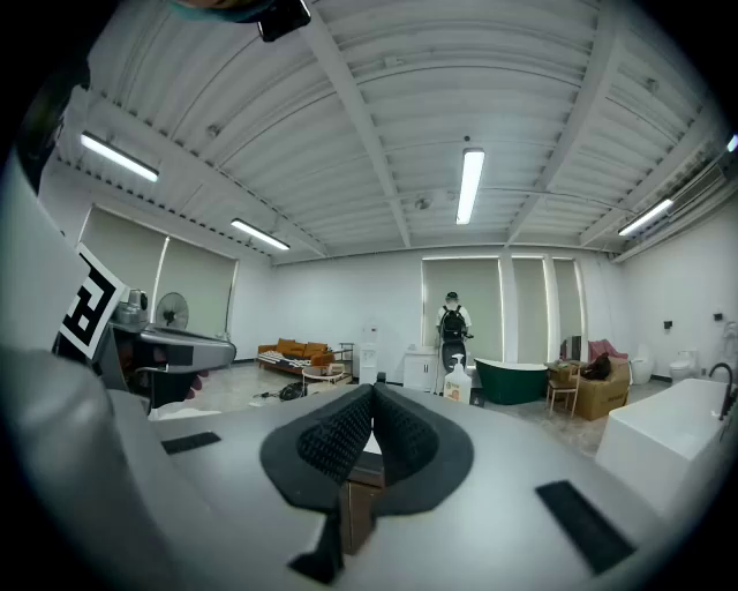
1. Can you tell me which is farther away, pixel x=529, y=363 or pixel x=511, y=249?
Pixel x=511, y=249.
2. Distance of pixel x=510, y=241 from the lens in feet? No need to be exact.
9 feet.
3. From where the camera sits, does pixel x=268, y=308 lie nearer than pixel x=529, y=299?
No.
